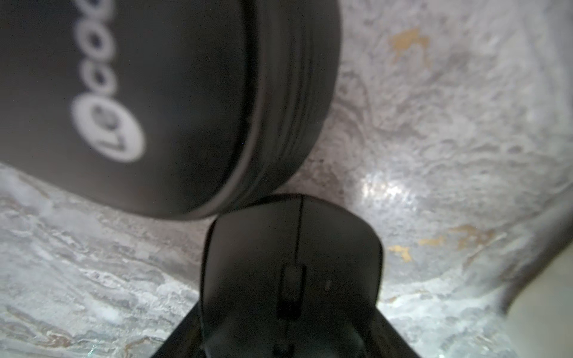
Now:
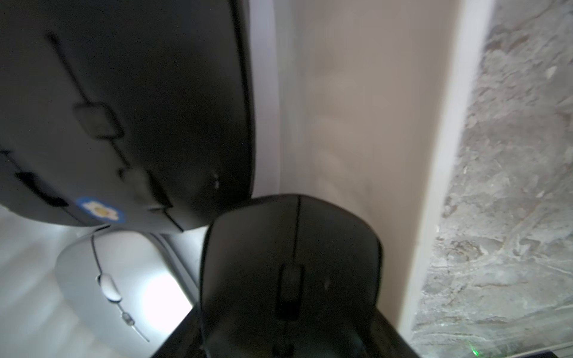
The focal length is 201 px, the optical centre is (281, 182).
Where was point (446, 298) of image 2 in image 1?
out of view
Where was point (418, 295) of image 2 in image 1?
out of view
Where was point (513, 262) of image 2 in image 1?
out of view
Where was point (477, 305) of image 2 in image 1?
out of view
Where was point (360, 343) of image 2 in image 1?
on the gripper
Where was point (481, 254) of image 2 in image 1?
out of view
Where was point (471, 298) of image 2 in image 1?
out of view
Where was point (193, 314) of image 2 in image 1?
on the gripper
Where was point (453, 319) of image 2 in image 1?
out of view
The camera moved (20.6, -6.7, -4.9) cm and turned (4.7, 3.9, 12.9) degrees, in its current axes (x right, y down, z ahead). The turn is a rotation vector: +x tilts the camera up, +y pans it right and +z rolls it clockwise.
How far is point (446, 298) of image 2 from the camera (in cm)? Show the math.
In image 1: out of view, so can't triangulate
Estimated depth ≈ 18.6 cm
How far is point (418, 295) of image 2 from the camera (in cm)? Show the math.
In image 1: out of view, so can't triangulate
Estimated depth ≈ 17.7 cm
